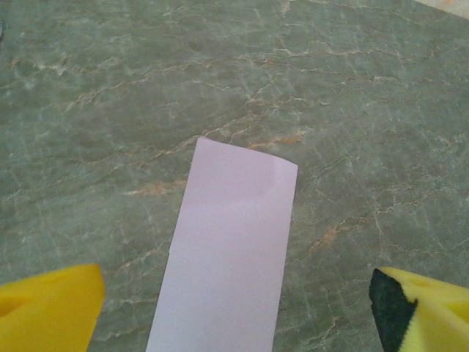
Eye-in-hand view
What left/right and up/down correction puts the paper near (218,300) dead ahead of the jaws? 1.2 centimetres left and 11.3 centimetres down.
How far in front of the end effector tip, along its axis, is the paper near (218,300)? ~9.1 centimetres.
